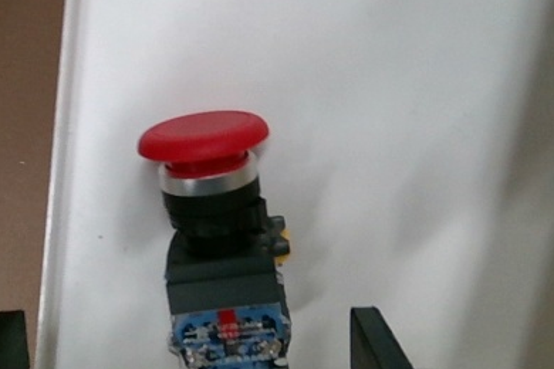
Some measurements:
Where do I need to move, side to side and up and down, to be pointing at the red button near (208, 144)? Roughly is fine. Right: 1 centimetre, up: 5 centimetres
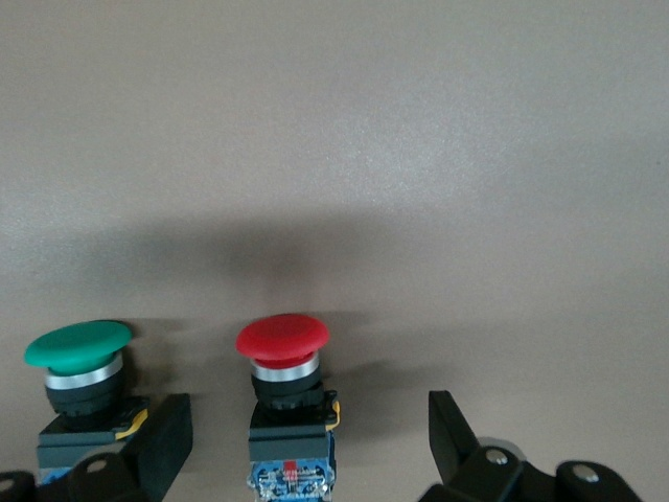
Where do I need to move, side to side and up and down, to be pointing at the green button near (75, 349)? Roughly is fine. Left: 10 centimetres, up: 2 centimetres
